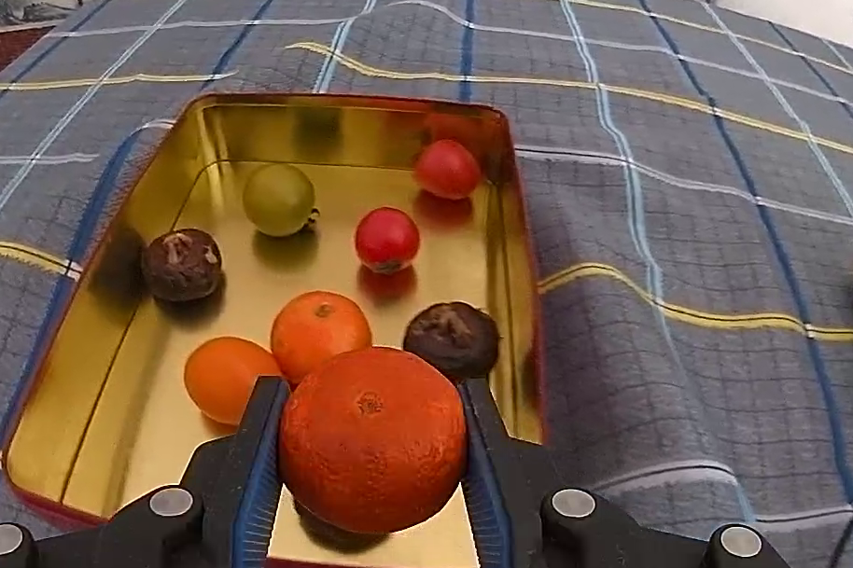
Question: How wide must the gripper open to fit around the green fruit @ column 280, row 195 in meters? Digits only.
Answer: 0.036

Question: Which one's further back, the small orange fruit @ column 316, row 325 or the green fruit @ column 280, row 195?
Answer: green fruit

